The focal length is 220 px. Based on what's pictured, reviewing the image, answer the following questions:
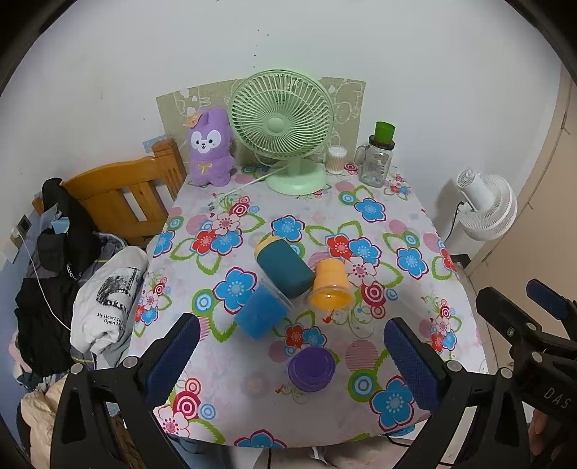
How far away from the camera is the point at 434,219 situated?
92.5cm

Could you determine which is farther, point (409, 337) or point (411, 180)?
point (411, 180)

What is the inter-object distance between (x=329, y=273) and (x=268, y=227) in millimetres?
206

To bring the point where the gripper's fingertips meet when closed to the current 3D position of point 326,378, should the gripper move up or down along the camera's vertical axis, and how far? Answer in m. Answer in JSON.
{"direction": "down", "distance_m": 0.125}

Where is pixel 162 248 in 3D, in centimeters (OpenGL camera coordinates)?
(-30.6, 0.7, -46.9)

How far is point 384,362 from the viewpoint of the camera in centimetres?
31.6

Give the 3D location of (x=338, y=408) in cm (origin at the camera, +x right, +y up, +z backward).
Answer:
(7.3, -24.3, -27.4)

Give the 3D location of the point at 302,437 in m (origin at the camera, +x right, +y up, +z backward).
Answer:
(0.017, -0.280, -0.247)

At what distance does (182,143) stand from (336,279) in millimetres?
615

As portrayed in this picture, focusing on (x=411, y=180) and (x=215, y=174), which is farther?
(x=411, y=180)

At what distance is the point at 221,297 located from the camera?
0.397 metres

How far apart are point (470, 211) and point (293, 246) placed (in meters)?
0.730

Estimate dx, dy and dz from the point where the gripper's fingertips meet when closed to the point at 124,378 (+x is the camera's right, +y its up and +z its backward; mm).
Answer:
(-60, -12, 77)

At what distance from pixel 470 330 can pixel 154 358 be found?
0.519 m

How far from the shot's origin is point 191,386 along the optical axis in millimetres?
291

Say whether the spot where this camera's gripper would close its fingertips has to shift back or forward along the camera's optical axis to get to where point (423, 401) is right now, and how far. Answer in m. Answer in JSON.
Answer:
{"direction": "back", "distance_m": 0.069}

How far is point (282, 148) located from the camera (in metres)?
0.433

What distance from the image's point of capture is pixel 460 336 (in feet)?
1.067

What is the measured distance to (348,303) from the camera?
35.7cm

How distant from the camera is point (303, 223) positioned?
50.7 centimetres

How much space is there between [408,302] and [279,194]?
16.13 inches

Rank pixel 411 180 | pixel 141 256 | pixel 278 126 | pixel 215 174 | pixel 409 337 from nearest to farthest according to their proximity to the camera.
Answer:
pixel 409 337 → pixel 278 126 → pixel 215 174 → pixel 141 256 → pixel 411 180

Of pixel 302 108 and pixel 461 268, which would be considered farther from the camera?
pixel 461 268

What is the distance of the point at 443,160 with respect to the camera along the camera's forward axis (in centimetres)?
65.8

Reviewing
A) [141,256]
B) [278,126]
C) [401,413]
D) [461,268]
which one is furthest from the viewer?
[461,268]

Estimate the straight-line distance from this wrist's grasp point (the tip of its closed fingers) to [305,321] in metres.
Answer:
0.254

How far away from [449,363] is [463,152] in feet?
3.100
